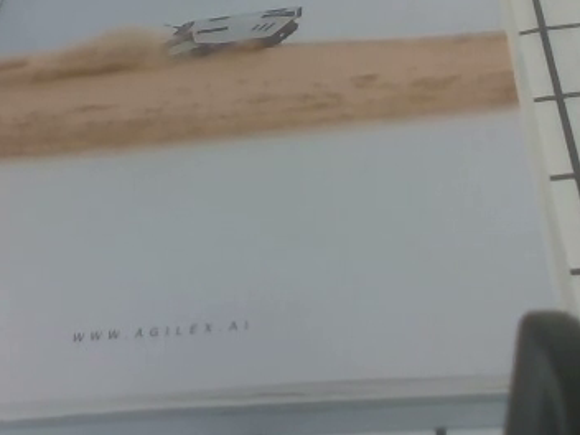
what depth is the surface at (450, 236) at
That's 30.2 cm.
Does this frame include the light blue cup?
No
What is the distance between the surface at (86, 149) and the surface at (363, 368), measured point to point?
Straight line: 15.1 cm.
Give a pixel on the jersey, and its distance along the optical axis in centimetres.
I can't spot any jersey.
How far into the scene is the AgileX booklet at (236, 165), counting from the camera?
Somewhere near 34.8 cm.
